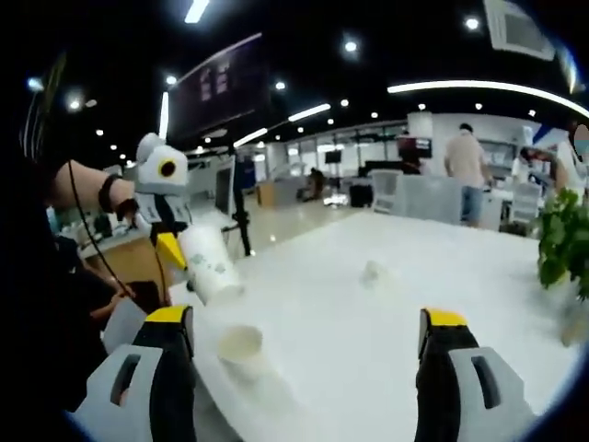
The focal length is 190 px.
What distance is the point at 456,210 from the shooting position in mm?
863

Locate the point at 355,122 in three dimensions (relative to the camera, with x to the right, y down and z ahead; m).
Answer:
(1.643, -3.216, 5.463)

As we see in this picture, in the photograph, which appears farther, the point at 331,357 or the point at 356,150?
the point at 356,150

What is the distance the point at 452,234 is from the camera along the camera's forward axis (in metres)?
0.737

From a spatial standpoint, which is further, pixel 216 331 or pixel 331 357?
pixel 216 331

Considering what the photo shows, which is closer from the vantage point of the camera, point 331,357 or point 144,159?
point 144,159

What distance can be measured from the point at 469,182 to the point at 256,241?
10.787ft

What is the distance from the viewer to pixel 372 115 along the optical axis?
4.692 m

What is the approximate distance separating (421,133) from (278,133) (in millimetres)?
4351

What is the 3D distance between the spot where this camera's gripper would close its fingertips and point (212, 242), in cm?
13.6

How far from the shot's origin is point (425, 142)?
7.942ft

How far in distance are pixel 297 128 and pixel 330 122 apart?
108.4 cm

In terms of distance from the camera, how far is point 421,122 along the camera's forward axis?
3.889 m

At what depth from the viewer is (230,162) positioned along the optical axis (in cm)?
65.5

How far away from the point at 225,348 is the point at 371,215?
45.16 inches

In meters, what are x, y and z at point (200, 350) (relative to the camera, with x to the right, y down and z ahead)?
(-0.216, 0.262, 0.302)

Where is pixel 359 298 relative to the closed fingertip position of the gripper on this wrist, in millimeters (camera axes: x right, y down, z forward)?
(127, 130, 322)

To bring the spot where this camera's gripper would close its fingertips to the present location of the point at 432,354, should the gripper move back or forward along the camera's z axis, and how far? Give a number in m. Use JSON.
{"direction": "back", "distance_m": 0.068}

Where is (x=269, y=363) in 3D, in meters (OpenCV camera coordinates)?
(-0.063, 0.252, 0.286)

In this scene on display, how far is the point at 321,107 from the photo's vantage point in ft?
13.296

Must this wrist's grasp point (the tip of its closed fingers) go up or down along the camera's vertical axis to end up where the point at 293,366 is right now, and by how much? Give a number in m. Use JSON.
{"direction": "down", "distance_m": 0.193}

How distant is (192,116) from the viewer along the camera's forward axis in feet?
2.088

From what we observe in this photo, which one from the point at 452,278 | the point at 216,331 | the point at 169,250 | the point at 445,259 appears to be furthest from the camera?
the point at 445,259

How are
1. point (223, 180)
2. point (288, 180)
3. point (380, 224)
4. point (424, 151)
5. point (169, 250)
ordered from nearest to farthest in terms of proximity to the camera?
point (169, 250) < point (223, 180) < point (380, 224) < point (424, 151) < point (288, 180)

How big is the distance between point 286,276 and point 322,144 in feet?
20.230

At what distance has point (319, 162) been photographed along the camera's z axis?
6124mm

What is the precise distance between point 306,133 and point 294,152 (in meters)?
0.772
